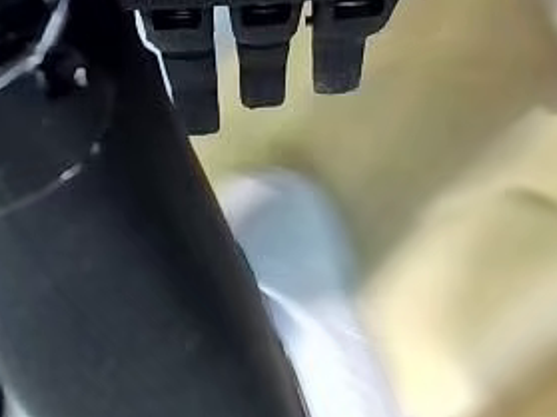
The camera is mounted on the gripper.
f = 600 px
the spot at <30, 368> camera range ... 67 millimetres
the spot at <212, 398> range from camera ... 77 millimetres
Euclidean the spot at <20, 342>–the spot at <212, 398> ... 25 millimetres
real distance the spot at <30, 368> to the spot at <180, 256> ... 21 millimetres
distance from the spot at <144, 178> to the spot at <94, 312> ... 15 millimetres
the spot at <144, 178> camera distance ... 63 millimetres
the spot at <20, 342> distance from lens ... 64 millimetres
